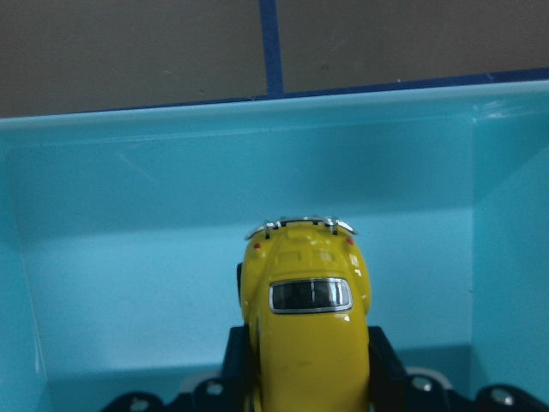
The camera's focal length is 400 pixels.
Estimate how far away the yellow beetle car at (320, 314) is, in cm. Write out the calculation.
Actual size ≈ 4.3 cm
Edge pixels: (243, 314), (365, 314)
Apparent size = 365 - 243 = 122 px
Distance from the camera = focal length · actual size / apparent size = 400 · 4.3 / 122 = 14.1 cm
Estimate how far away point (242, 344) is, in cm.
14.0
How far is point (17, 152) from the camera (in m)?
0.249
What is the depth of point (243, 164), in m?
0.252
